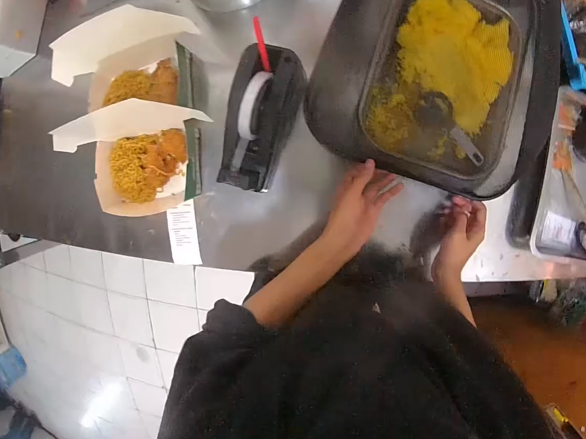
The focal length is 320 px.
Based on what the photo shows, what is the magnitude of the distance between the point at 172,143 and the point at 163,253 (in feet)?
0.621

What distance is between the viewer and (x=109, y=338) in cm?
169.3

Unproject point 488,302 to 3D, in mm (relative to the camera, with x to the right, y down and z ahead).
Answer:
(693, 313, 968)

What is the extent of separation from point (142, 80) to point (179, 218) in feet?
0.789

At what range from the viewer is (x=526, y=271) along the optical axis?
451mm

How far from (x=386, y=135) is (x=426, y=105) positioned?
8.4 centimetres

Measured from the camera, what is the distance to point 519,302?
92.6 centimetres

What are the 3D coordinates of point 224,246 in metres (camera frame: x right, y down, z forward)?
(-0.120, 0.046, 0.546)

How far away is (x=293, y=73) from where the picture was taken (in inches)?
15.18

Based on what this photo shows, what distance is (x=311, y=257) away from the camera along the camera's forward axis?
0.371 m

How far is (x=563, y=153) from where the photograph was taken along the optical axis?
1.311 feet

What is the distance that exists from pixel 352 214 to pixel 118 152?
398 mm

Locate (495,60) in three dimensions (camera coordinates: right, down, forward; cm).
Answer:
(28.4, -23.5, 34.9)

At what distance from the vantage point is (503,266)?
18.13 inches

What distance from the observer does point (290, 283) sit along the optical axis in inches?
14.56

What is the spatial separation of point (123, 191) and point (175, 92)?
0.195 m

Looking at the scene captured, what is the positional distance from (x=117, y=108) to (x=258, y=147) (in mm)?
224

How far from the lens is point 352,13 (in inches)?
15.08
